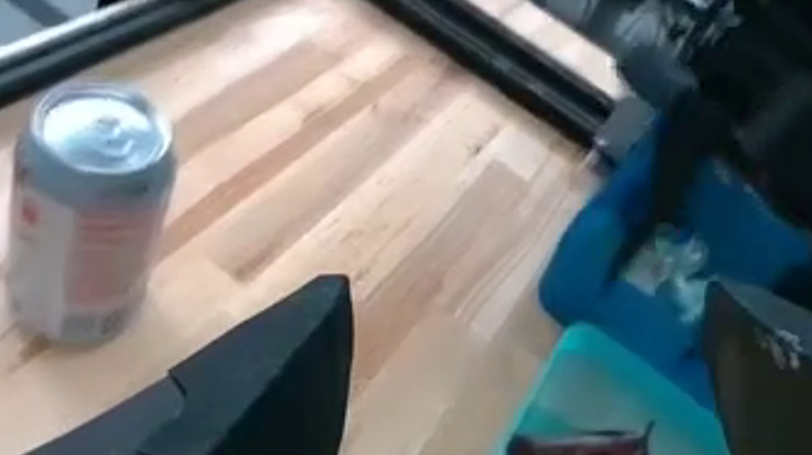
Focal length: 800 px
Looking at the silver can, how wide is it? Probably around 2.4 inches.
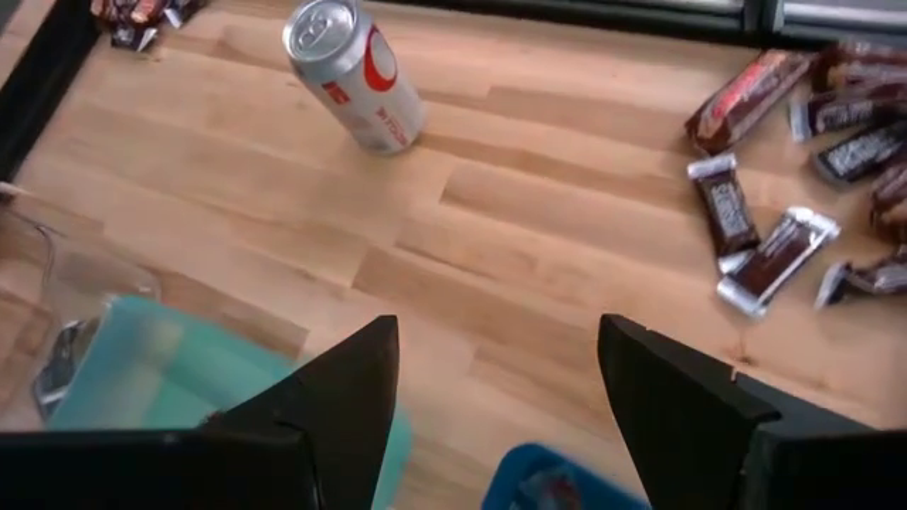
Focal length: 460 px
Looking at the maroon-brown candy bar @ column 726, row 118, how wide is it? Probably around 1.3 inches.
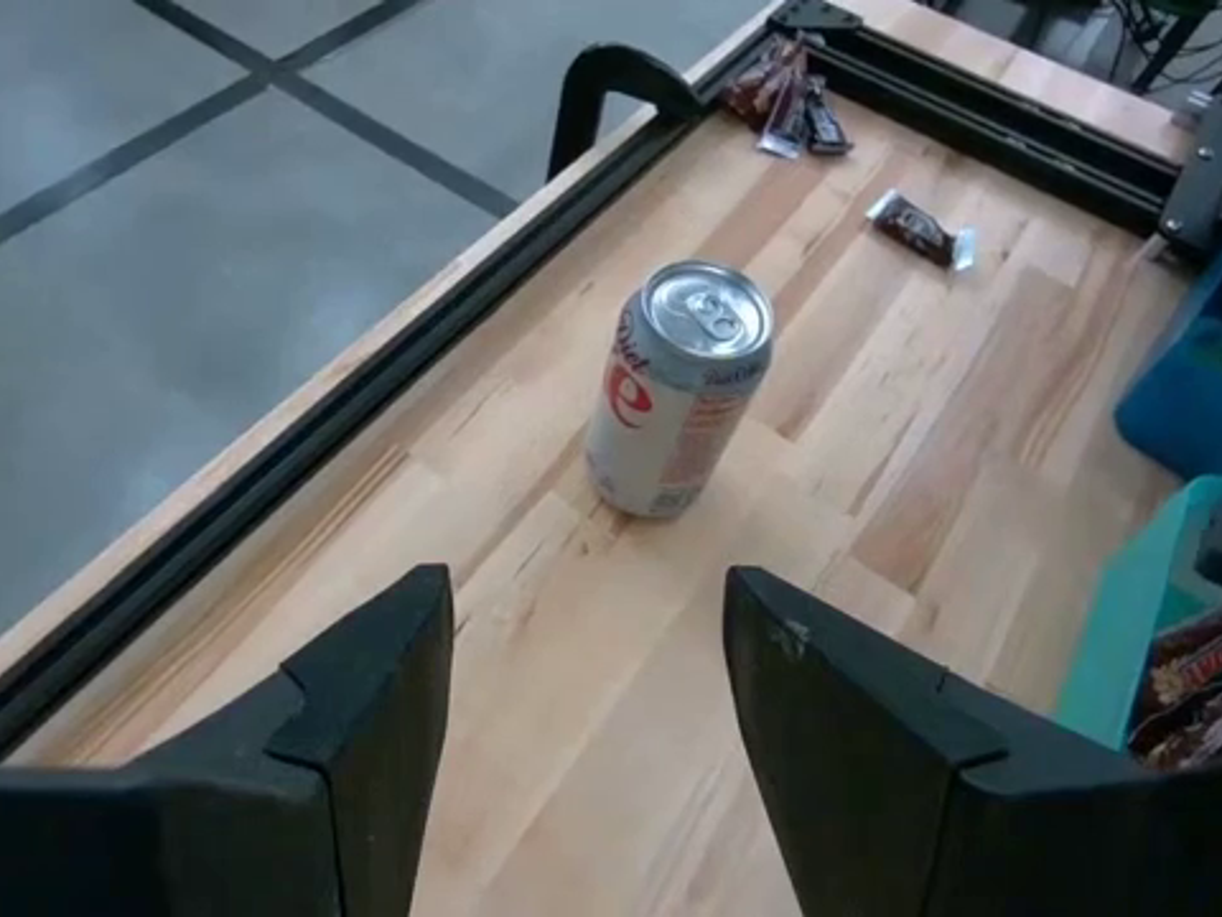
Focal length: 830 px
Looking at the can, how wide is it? Probably around 2.4 inches.
